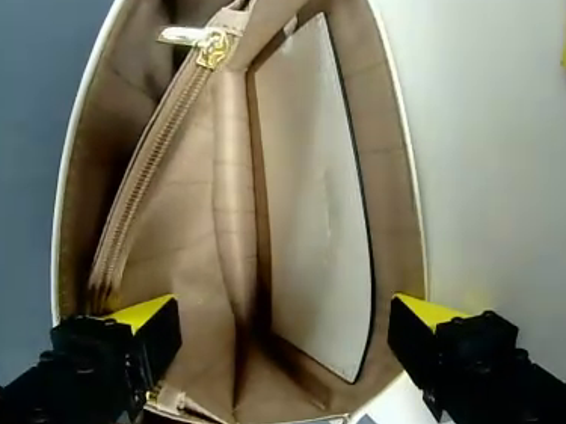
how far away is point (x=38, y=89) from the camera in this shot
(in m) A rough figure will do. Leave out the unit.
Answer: 0.14
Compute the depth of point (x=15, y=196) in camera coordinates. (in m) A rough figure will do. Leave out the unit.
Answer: 0.13
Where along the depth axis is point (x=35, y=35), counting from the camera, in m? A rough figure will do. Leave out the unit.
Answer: 0.13
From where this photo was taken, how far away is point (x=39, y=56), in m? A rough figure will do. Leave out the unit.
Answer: 0.13
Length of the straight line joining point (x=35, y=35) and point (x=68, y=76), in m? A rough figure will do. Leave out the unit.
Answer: 0.04
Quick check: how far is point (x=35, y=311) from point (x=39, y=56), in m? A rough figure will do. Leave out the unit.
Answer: 0.15
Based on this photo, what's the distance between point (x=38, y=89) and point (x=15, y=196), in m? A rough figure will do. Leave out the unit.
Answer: 0.06
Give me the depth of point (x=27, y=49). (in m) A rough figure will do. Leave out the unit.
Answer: 0.13
